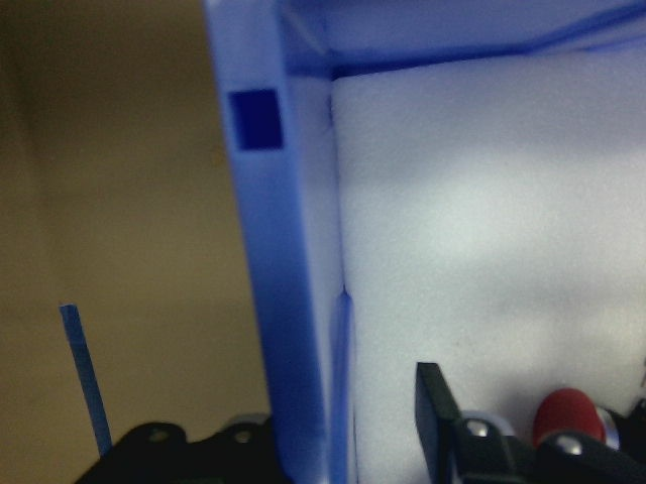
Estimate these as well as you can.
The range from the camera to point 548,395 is twenty-four centimetres.
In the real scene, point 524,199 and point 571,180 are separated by two centimetres, point to point.
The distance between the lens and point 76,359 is twenty-five centimetres.
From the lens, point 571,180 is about twenty-one centimetres away.
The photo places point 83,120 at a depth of twenty-two centimetres.
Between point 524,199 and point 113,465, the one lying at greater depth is point 524,199.
